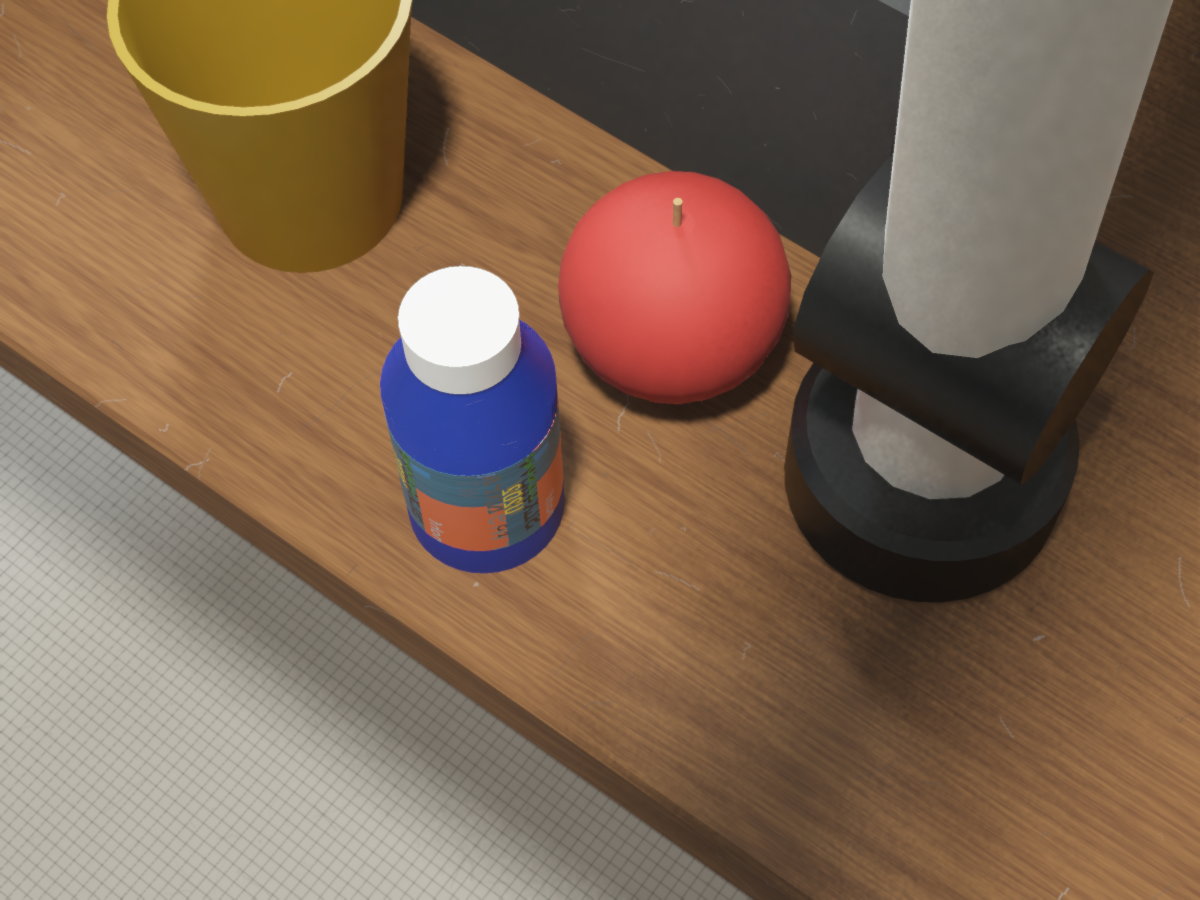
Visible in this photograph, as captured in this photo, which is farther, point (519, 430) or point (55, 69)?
point (55, 69)

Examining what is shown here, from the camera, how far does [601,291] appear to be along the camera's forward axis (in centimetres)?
50.6

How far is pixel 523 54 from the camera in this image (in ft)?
1.97

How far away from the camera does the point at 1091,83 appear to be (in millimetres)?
325

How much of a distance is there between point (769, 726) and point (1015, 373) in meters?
0.13

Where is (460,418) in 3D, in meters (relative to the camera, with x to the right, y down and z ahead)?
(-0.036, -0.008, 0.455)

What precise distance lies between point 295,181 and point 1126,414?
10.24 inches

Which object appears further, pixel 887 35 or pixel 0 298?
pixel 0 298

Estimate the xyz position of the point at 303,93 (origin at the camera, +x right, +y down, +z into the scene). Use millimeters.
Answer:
(-98, -118, 590)

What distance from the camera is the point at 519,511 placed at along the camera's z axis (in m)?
0.49

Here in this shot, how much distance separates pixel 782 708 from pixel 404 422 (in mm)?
134

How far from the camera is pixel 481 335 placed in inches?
17.45

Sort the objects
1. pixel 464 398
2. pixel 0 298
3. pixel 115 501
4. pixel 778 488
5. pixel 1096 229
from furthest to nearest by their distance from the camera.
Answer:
pixel 115 501
pixel 0 298
pixel 778 488
pixel 464 398
pixel 1096 229

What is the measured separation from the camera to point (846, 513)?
19.39 inches

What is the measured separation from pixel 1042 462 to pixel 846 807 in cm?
10.8

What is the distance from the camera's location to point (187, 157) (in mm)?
526

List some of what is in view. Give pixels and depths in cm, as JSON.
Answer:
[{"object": "bottle", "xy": [474, 423], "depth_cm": 45.6}]

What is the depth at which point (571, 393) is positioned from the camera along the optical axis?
55.2 cm
